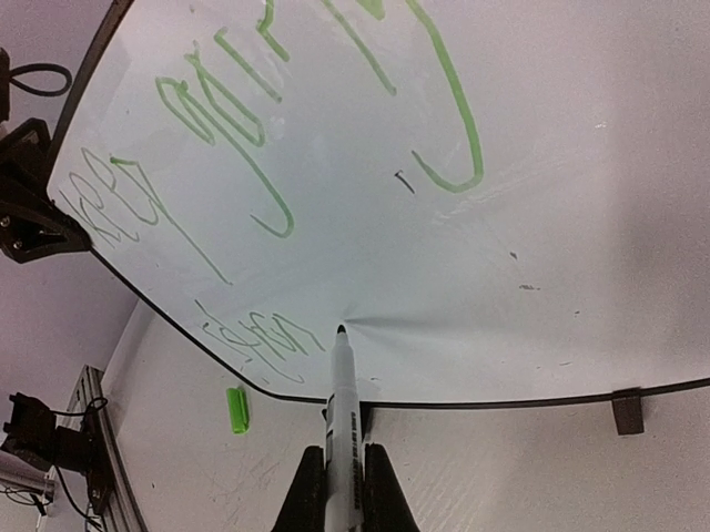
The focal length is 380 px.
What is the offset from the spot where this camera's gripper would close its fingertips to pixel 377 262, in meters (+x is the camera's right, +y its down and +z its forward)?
(0.007, -0.053, 0.022)

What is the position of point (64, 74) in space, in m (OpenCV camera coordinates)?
(-0.453, -0.309, 0.444)

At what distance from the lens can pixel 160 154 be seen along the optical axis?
110mm

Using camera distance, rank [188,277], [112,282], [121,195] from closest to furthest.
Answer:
[121,195]
[188,277]
[112,282]

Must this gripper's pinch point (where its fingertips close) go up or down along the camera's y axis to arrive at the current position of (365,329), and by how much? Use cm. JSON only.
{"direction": "up", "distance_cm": 2.6}

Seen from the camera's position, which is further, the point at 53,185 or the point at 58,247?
the point at 58,247

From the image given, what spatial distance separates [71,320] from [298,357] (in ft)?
1.91

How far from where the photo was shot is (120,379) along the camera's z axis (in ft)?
1.69

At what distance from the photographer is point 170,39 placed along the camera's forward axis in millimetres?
76

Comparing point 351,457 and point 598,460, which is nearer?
point 351,457

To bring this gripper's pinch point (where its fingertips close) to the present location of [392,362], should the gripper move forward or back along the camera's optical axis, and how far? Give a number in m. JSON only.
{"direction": "forward", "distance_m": 0.069}

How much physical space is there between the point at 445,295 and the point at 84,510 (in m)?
0.64

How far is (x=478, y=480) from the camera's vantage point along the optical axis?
168 millimetres

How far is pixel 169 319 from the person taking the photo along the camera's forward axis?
22.1cm

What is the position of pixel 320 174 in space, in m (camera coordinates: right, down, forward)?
(-0.007, -0.024, 0.097)

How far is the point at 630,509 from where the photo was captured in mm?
114

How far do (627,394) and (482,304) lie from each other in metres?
0.08

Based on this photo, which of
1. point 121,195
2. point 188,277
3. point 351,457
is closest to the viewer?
point 351,457

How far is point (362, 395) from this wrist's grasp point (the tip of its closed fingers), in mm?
112

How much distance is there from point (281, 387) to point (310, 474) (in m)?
0.17

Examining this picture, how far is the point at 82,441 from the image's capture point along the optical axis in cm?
41.9

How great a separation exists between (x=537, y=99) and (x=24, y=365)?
2.572 feet

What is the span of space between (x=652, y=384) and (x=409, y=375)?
0.354ft

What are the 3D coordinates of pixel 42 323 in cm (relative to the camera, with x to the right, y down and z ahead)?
(-52.7, 9.8, 51.3)

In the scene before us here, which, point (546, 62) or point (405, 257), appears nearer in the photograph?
point (546, 62)

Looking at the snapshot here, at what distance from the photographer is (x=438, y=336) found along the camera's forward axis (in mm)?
136

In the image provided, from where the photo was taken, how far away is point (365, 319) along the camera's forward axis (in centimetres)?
14.3
